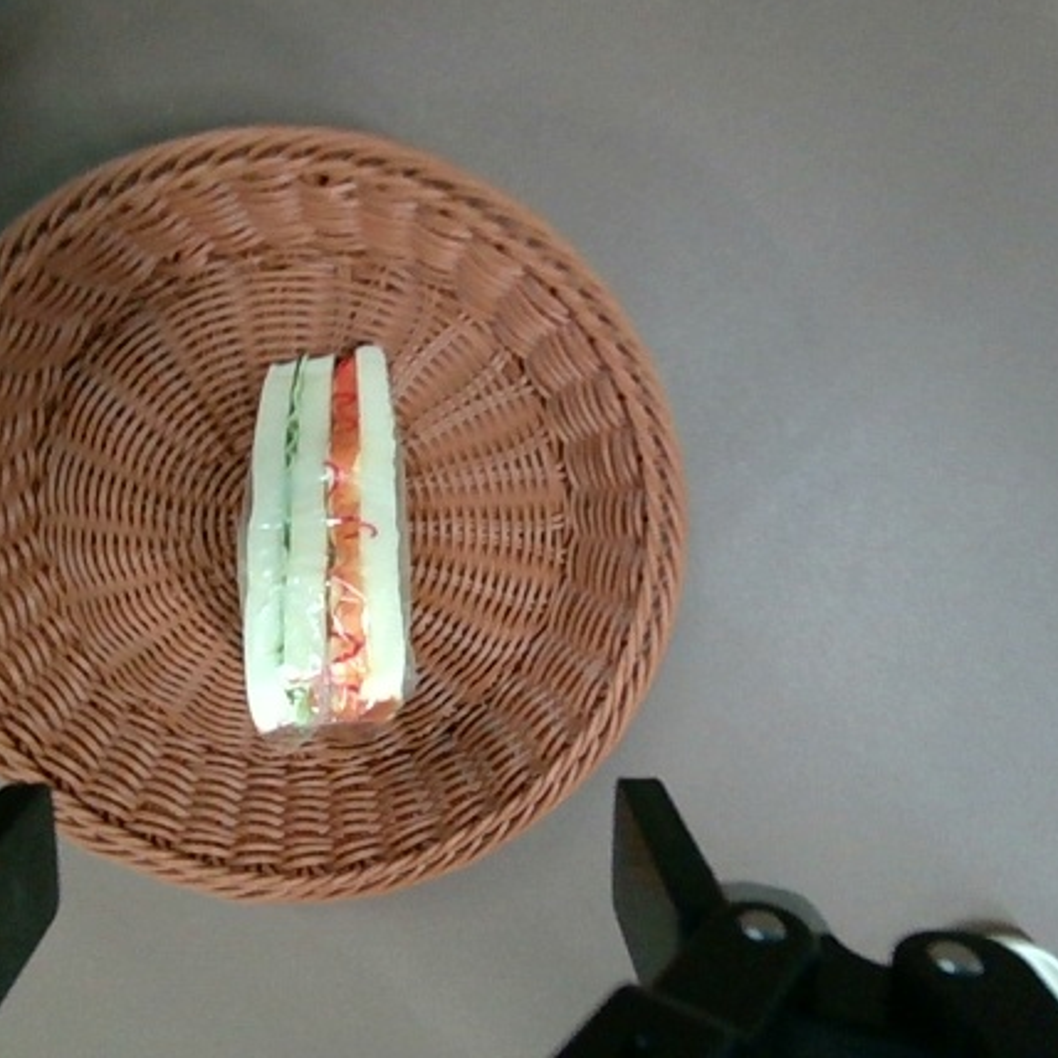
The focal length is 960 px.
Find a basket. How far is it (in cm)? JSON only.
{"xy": [35, 616], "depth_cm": 39.1}
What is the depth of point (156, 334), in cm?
37.8
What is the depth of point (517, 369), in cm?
38.5
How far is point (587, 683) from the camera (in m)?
0.376
